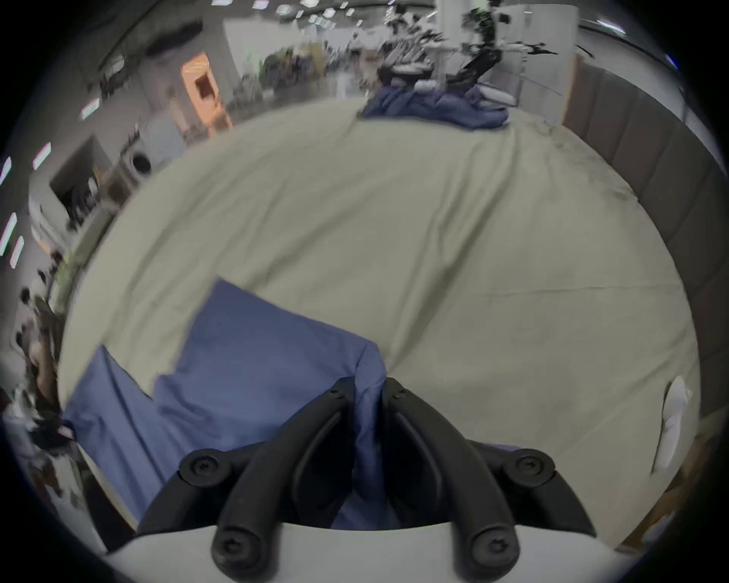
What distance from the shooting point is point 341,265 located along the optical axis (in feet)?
0.601

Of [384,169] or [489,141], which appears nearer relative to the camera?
[384,169]

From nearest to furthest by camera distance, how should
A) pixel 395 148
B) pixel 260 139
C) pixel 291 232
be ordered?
pixel 291 232 → pixel 395 148 → pixel 260 139

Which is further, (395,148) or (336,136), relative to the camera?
(336,136)

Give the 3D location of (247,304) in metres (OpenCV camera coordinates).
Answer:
(-0.103, 0.011, 0.173)

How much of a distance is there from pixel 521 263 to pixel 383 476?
197 mm

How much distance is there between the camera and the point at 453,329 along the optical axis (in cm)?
14.6

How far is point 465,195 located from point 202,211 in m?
0.390

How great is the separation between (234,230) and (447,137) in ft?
1.215

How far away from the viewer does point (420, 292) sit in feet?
0.533

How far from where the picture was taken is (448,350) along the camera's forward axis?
140mm

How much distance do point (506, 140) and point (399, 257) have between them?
38.7 cm

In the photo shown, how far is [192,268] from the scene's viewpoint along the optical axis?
21.2 centimetres

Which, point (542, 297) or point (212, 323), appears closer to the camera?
point (542, 297)

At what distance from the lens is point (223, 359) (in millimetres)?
131

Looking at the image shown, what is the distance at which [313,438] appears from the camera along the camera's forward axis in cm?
6.3

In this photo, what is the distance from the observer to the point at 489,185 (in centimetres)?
22.1

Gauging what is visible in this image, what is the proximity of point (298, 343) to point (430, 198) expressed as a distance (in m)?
0.195

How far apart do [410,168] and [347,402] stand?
0.899 feet

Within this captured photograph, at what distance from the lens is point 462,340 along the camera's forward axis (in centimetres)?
14.2

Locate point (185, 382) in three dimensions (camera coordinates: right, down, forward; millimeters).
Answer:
(-140, 71, 121)

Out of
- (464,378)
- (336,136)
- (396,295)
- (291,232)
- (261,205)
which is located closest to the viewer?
(464,378)

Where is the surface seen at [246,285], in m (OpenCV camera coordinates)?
(-0.112, -0.006, 0.187)
